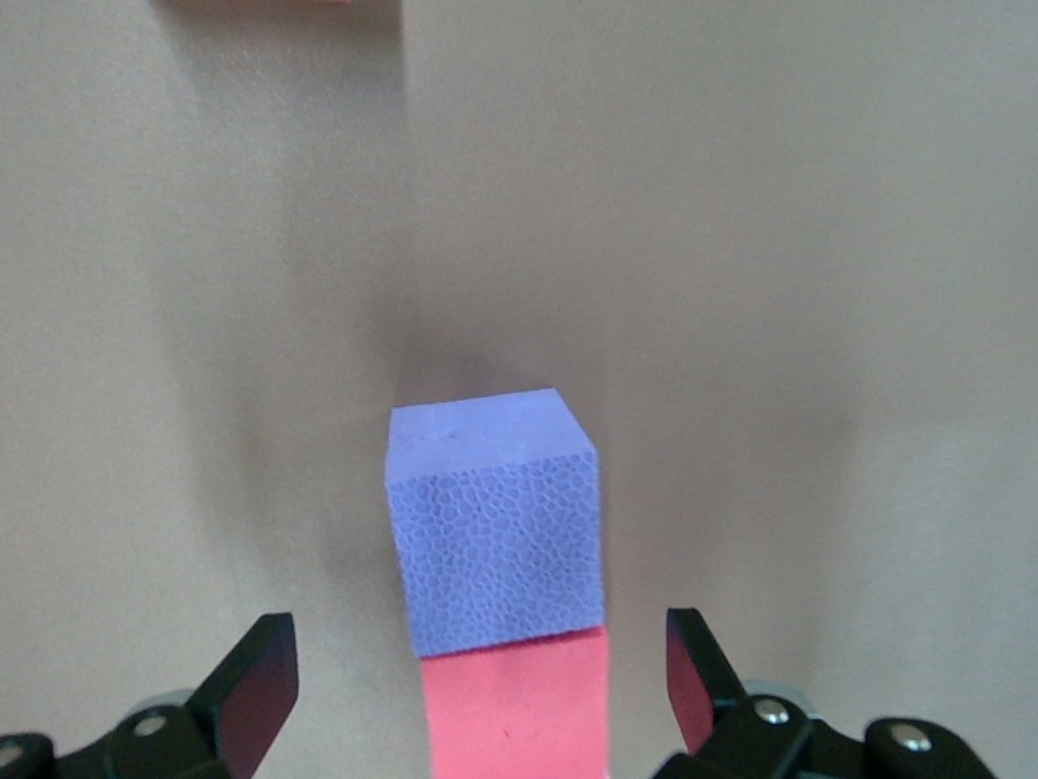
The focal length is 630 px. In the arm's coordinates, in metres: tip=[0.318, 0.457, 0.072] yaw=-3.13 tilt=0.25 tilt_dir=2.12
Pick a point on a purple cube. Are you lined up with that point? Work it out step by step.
Purple cube: at (497, 520)
Where the gripper would land: (478, 596)
Error right in the picture ≈ 0.005 m
Error up in the picture ≈ 0.023 m
Picture right, in the arm's axes = (cos(yaw), sin(yaw)) = (cos(-3.13), sin(-3.13)) = (-1.000, -0.012)
Picture up, in the arm's axes = (-sin(yaw), cos(yaw)) = (0.012, -1.000)
Move = error right × picture right + error up × picture up = 0.005 × (-1.000, -0.012) + 0.023 × (0.012, -1.000) = (-0.005, -0.023) m
Goal = tip + move = (0.318, 0.457) + (-0.005, -0.023) = (0.313, 0.434) m
Length of the move = √((-0.005)² + (-0.023)²) = 0.024 m
Lined up (within 0.02 m)? 0.024 ≥ 0.02, so no
